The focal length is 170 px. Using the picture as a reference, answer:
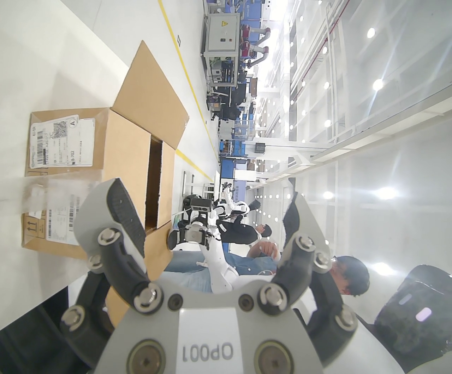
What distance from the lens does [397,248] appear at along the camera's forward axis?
10.798 feet

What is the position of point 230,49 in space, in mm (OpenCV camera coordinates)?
(373, -3145, 3844)

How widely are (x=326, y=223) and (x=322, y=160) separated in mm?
2046

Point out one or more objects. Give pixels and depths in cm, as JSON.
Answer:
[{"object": "box", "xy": [88, 149], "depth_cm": 25.0}]

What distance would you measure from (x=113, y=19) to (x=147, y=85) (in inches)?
59.59

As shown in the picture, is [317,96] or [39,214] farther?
[317,96]

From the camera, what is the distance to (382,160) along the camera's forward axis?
374.3 centimetres

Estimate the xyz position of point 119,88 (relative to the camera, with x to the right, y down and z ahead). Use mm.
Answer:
(-280, -280, 481)

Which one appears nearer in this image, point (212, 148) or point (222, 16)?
point (222, 16)

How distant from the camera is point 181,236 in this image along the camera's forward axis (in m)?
0.533

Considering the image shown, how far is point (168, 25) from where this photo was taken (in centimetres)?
210.5

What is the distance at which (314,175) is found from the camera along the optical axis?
6.099m

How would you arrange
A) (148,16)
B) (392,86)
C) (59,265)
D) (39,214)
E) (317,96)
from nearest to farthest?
(39,214) < (59,265) < (148,16) < (392,86) < (317,96)

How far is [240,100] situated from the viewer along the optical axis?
5.509 metres

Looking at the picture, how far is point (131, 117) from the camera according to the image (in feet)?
0.983

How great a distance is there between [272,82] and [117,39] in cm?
715.2

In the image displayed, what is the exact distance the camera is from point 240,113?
20.024ft

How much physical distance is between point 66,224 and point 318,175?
270.44 inches
